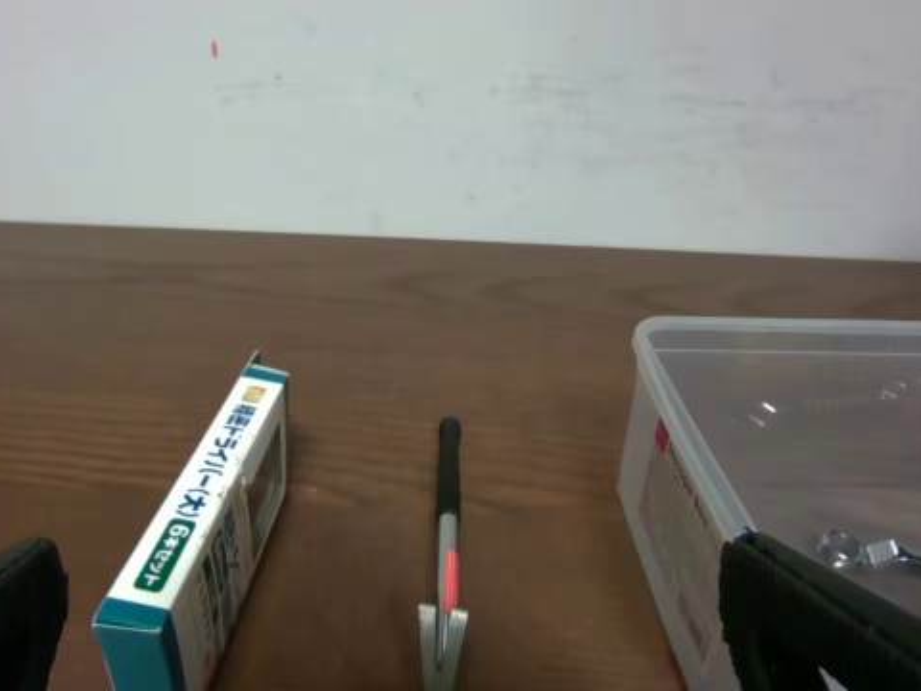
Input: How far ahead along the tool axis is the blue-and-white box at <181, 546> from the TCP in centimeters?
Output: Approx. 8.6 cm.
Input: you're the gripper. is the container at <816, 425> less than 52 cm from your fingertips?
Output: Yep.
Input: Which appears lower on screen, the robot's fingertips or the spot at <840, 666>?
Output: The spot at <840, 666>.
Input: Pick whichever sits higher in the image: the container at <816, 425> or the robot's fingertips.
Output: The container at <816, 425>.
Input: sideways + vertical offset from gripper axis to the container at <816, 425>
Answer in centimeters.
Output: 21.2 cm right, then 10.7 cm down.
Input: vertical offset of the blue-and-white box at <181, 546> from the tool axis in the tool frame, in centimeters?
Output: 7.9 cm down.
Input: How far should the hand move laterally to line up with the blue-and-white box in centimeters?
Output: 7.7 cm left.
